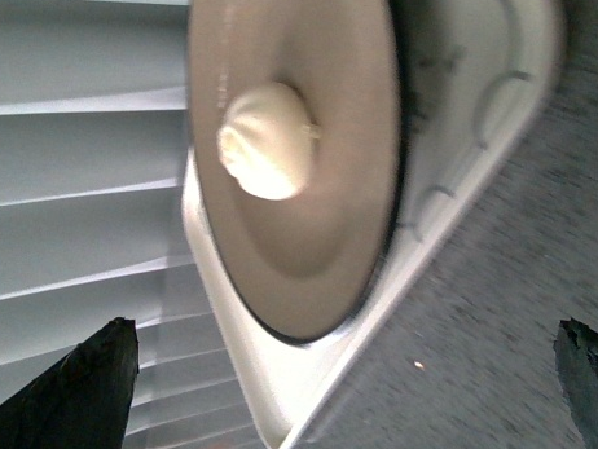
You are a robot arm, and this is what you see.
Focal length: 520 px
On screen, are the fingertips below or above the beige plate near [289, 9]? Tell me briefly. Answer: In the image, the fingertips are below the beige plate near [289, 9].
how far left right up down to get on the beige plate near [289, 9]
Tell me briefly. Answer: Approximately 1.0 cm to the left and 3.2 cm up.
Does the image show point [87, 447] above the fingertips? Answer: No.
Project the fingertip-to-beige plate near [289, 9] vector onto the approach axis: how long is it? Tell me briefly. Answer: Approx. 19.3 cm.
